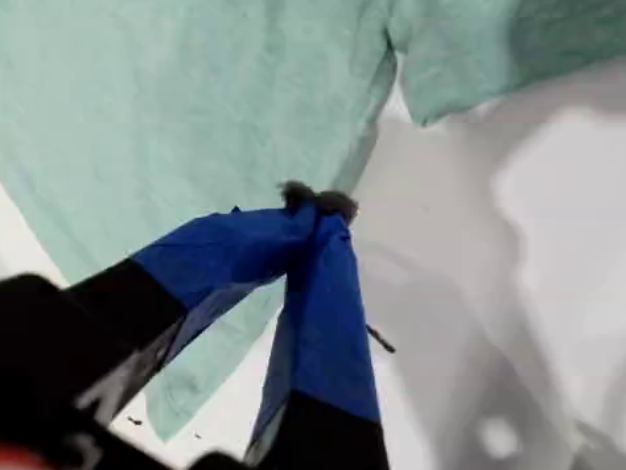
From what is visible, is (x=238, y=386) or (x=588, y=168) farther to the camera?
(x=238, y=386)

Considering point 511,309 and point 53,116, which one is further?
point 53,116

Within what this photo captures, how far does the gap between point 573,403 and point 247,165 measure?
0.16 metres

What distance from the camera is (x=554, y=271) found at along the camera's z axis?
8.65 inches

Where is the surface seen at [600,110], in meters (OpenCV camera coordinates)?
(0.090, -0.039, 0.208)

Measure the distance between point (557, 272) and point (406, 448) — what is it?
0.302 ft

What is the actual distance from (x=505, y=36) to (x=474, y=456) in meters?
0.15

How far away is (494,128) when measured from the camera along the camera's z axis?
0.739ft

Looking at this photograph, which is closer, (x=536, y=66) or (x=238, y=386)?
(x=536, y=66)

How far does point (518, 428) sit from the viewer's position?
9.11 inches

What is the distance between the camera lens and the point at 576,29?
207mm

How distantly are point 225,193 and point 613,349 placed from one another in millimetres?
165

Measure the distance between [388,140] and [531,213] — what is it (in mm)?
58

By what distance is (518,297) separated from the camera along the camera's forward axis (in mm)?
227

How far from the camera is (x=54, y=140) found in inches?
13.65

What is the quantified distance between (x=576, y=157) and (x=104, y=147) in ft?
0.73

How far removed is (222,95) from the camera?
28.0 cm

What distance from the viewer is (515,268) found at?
0.741 feet

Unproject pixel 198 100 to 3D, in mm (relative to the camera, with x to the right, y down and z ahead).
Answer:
(-51, -59, 288)

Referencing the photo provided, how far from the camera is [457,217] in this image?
9.23 inches

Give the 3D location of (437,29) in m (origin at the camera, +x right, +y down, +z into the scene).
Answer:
(0.043, -0.070, 0.226)
